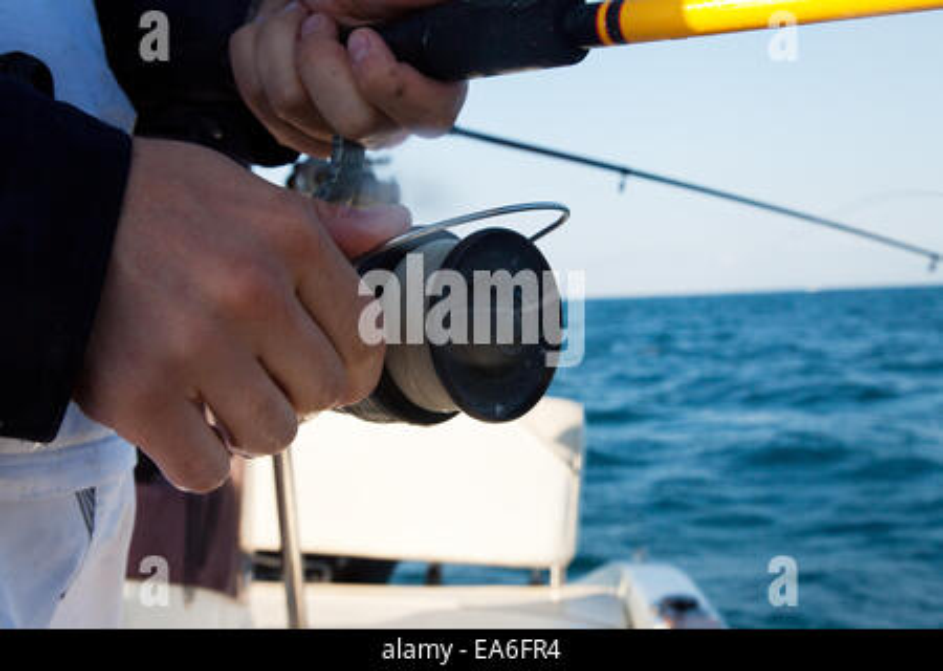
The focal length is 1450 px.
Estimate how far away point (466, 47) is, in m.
0.551
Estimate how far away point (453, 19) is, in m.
0.551
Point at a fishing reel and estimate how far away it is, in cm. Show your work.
Pixel: (453, 309)
Endpoints: (340, 141), (522, 414)
Apparent size = √((522 − 340)² + (414 − 141)²) = 328 px
True size ≈ 11.0 cm
Distance = focal length × true size ÷ apparent size = 1450 × 11.0 ÷ 328 = 48.6 cm
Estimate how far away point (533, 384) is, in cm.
49.3
